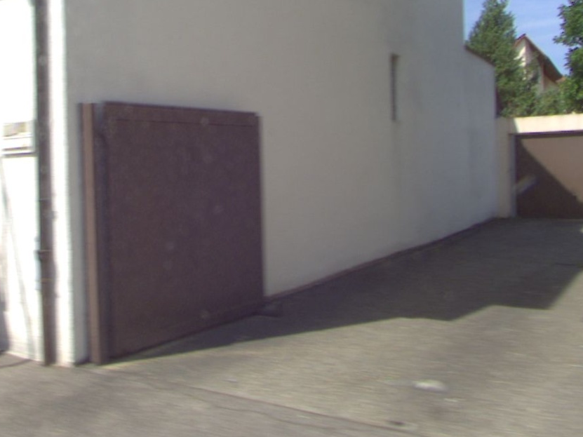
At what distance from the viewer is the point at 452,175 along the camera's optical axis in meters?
14.8

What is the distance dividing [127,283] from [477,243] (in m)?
9.87

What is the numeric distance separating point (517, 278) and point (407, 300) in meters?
2.66

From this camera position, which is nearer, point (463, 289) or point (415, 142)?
point (463, 289)

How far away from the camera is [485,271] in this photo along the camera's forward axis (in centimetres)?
1036

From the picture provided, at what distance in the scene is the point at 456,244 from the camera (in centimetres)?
1345

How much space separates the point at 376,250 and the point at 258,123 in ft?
14.1

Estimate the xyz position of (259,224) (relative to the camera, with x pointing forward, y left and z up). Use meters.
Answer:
(6.71, 0.33, -0.06)

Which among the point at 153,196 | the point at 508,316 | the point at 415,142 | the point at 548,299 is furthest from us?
the point at 415,142

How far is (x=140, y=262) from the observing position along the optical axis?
521 cm

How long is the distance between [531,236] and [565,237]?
23.1 inches

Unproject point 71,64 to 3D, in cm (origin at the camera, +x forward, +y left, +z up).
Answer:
(465, 155, 105)

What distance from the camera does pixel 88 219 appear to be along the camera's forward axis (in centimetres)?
476

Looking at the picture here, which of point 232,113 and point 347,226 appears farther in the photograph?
point 347,226

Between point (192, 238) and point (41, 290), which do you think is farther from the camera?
point (192, 238)

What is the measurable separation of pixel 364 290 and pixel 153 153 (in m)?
3.88

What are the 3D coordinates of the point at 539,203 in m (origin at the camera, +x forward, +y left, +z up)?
(19.74, -6.26, 0.40)

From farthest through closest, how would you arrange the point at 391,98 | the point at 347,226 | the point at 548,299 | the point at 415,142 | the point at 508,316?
the point at 415,142 → the point at 391,98 → the point at 347,226 → the point at 548,299 → the point at 508,316

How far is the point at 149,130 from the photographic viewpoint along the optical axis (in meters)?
5.28

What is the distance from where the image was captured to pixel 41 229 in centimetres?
463

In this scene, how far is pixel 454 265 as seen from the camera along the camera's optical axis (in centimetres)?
1084

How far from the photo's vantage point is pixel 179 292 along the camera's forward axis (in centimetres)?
563

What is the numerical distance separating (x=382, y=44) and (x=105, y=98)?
631 centimetres
